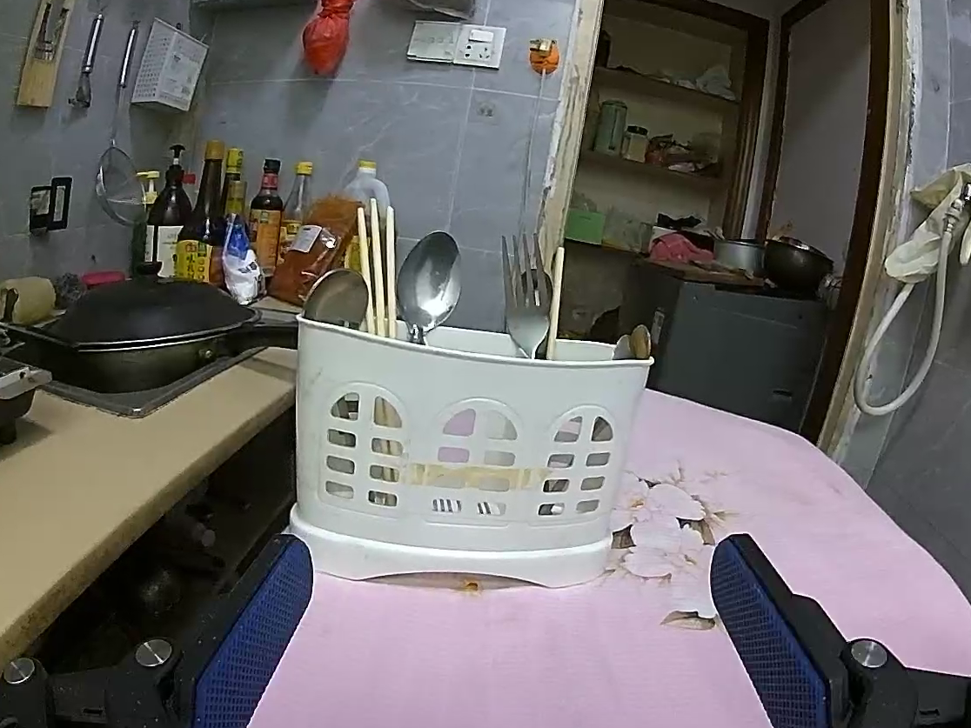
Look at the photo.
Which of the pink worktop seen at 521,722 or the larger spoon seen at 430,283 has the larger y coordinate if y increases downward in the image? the pink worktop
Would a gripper nudging the black lidded wok seen at 146,328 straight to the image's vertical midline push it left or right? right
If the black lidded wok seen at 146,328 tows the fork seen at 525,294 behind it, which way is the pair heading in the image, right or left? left
